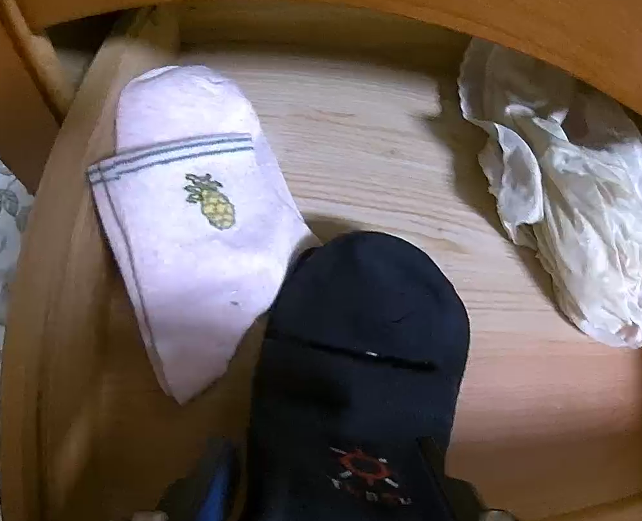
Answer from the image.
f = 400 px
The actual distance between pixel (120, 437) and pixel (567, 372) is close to 22.1 cm.
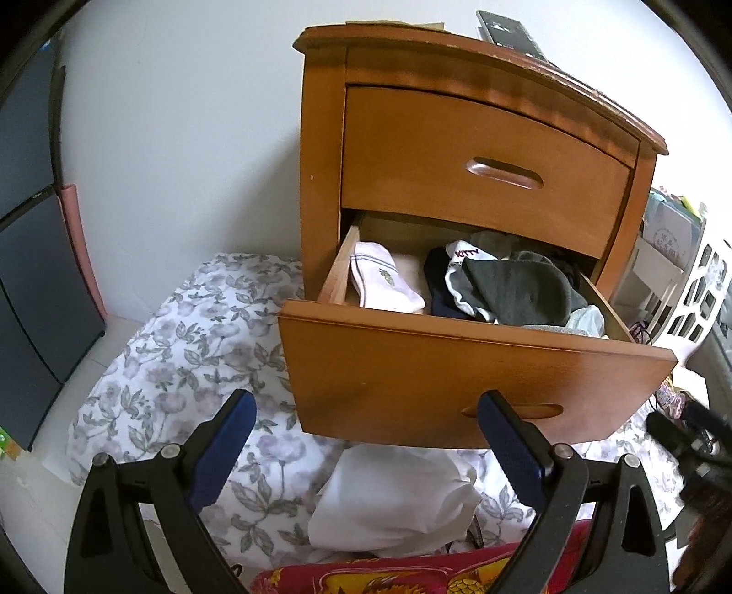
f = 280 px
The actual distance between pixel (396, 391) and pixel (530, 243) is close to 34.1 cm.
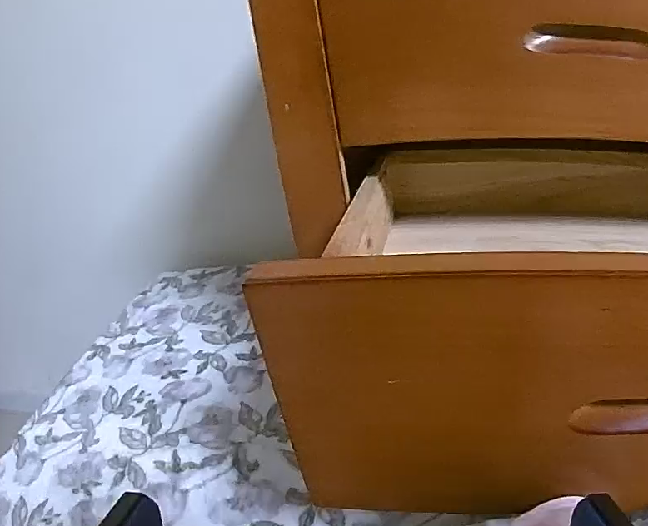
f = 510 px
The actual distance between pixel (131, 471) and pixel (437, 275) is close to 43.5 cm.
